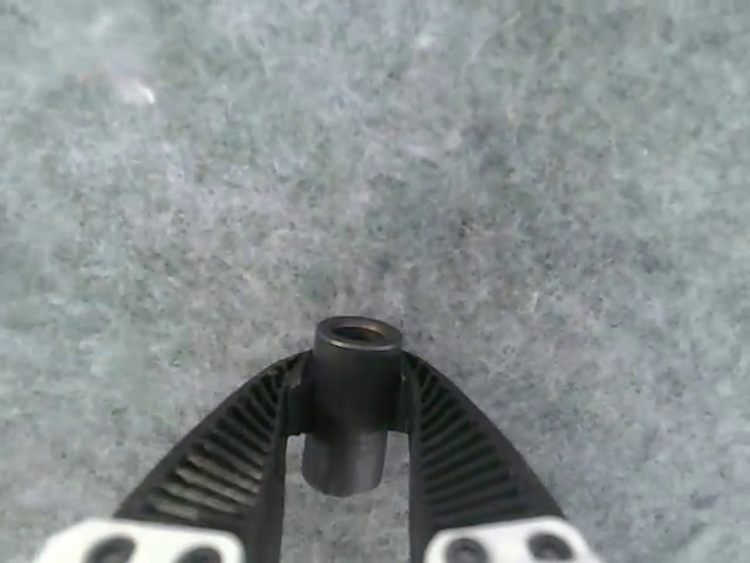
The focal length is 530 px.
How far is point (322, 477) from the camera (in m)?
0.112
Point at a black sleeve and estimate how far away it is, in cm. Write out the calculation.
Position in the image: (348, 406)
Edge pixels: (352, 317), (352, 494)
Apparent size = 494 - 317 = 177 px
Real size: about 3.7 cm
Distance from the camera = focal length * real size / apparent size = 530 * 3.7 / 177 = 11.1 cm
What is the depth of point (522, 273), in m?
0.124
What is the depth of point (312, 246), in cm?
11.9
